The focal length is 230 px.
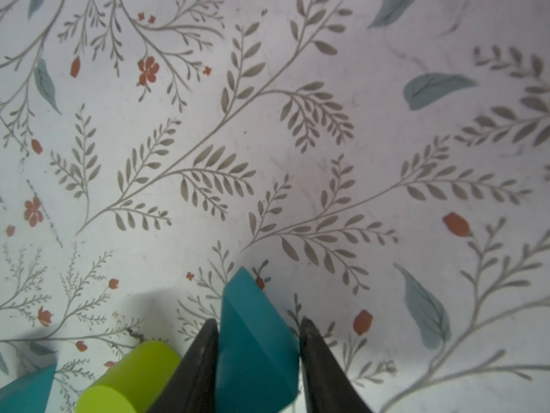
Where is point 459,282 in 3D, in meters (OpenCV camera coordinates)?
(0.069, 0.027, 0.093)

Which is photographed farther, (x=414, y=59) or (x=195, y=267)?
(x=195, y=267)

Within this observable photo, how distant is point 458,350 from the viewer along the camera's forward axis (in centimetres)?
9.4

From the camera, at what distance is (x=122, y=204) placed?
11.8 cm

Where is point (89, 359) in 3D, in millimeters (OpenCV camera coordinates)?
(-108, 83, 128)

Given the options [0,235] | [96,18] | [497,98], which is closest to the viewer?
[497,98]

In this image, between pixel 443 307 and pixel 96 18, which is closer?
pixel 443 307

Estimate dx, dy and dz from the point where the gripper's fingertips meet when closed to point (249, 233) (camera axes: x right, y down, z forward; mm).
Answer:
(-6, -38, 11)

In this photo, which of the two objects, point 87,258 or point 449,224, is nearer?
point 449,224

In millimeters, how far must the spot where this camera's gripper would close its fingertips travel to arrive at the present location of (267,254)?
30

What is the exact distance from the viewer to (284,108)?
0.330 ft

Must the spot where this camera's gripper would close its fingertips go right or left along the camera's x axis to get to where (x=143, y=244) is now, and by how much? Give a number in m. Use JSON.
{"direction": "left", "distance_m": 0.063}

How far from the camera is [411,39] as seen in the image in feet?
0.298

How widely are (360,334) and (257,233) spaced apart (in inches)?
2.30

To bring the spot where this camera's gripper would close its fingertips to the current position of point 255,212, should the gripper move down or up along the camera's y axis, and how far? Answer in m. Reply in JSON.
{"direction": "up", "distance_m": 0.047}

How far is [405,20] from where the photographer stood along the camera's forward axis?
9.1cm

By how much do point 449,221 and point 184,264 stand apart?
11.6 centimetres

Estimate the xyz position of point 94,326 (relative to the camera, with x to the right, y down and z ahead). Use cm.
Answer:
(-10.4, 6.4, 12.6)

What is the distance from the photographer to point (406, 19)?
0.297 feet

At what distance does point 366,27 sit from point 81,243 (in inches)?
6.84

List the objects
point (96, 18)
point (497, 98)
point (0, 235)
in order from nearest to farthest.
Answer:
point (497, 98), point (96, 18), point (0, 235)

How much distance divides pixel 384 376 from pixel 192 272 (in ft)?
0.308

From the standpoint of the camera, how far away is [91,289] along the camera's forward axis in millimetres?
125

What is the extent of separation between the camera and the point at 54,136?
0.124 meters

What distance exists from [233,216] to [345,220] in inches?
1.96

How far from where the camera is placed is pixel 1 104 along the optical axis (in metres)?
0.131

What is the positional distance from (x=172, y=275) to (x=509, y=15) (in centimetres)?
16.7
